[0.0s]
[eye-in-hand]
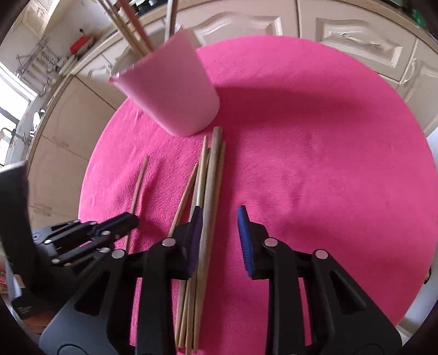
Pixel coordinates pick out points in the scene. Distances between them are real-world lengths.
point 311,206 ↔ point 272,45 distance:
247mm.
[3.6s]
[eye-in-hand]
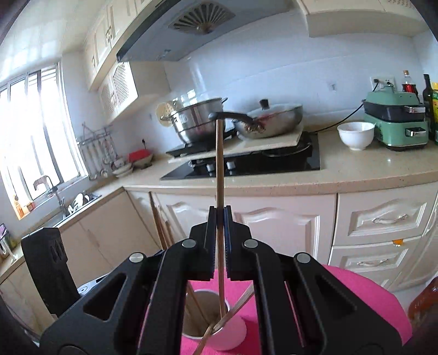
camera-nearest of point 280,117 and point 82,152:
Point 280,117.
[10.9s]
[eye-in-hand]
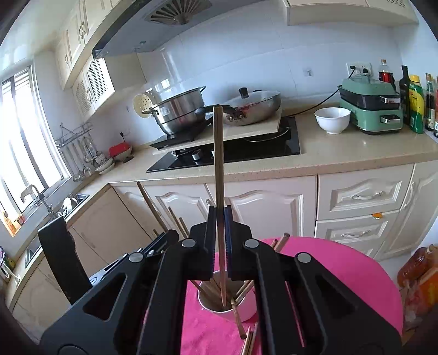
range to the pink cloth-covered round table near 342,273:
223mm.
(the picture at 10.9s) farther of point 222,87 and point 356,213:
Point 222,87.
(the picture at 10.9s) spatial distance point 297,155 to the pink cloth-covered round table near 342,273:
390mm.
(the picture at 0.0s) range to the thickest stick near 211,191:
152mm.
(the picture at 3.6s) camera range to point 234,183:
559mm.
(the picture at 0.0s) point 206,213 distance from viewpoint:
146mm.
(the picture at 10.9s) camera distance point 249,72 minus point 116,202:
-177mm.
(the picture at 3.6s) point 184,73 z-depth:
1104mm.
